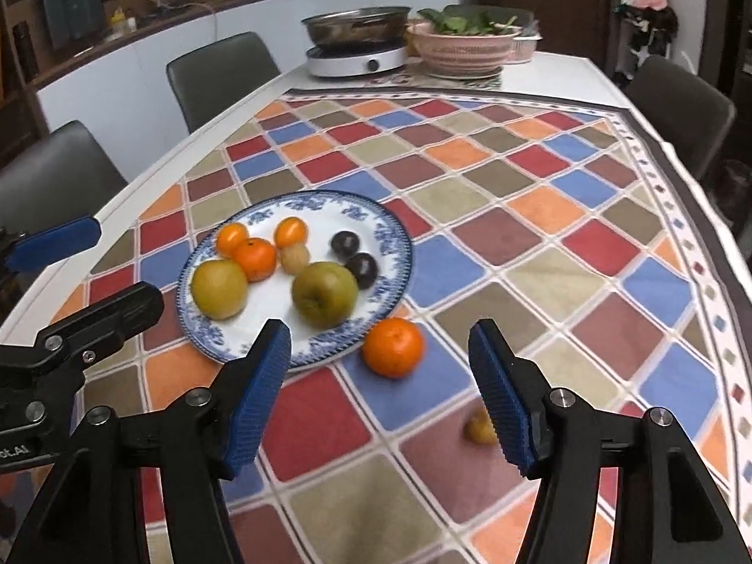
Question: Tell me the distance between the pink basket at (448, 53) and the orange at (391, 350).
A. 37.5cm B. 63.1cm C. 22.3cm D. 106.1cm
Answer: B. 63.1cm

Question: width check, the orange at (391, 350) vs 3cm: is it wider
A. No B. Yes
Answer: B. Yes

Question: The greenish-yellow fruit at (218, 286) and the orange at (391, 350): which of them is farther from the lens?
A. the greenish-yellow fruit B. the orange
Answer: A. the greenish-yellow fruit

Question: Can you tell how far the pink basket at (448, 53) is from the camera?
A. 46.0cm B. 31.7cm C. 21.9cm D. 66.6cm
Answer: D. 66.6cm

